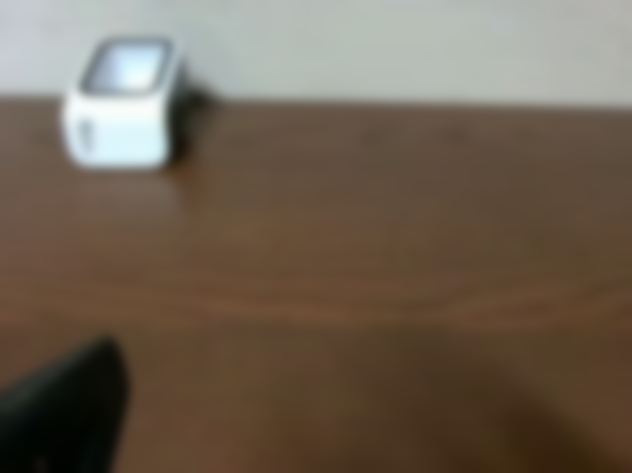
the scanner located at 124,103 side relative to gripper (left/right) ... left
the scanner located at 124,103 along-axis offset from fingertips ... 0.345 m
